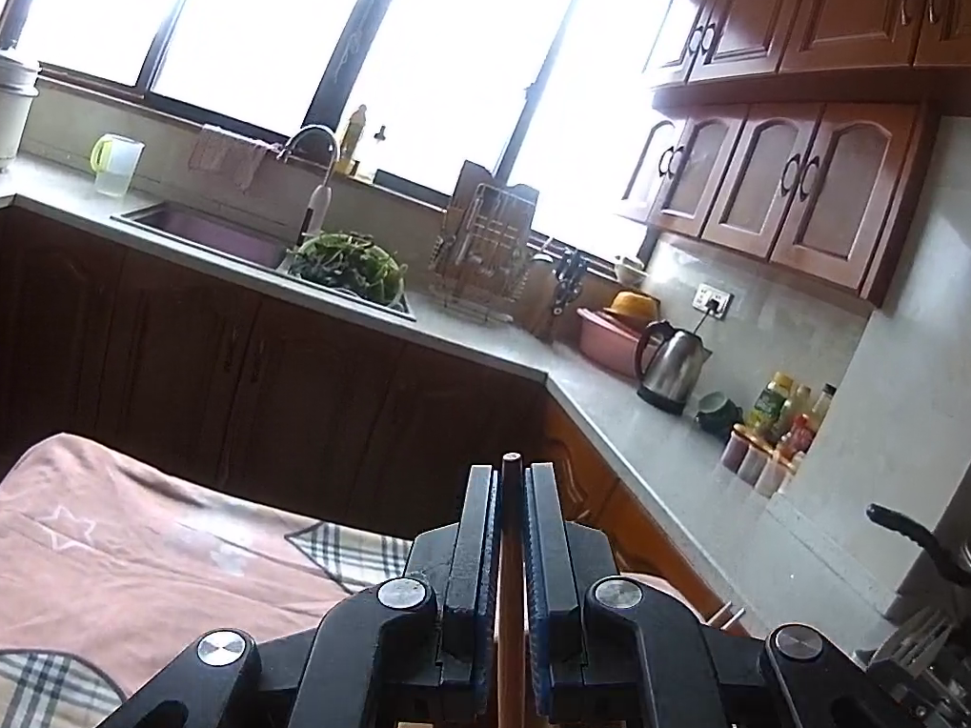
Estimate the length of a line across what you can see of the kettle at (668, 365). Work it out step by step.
Actual size ≈ 19.6 cm
Endpoints: (636, 349), (697, 380)
Size in the image = sqrt((697 - 636)^2 + (380 - 349)^2) = 68 px
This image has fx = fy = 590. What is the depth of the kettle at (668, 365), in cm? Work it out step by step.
Depth = focal length * actual size / size in the image = 590 * 19.6 / 68 = 170.1 cm
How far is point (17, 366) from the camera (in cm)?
111.0
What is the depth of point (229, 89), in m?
1.743
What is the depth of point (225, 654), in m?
0.061
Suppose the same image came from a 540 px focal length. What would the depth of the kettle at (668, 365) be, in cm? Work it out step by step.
Depth = focal length * actual size / size in the image = 540 * 19.6 / 68 = 155.6 cm
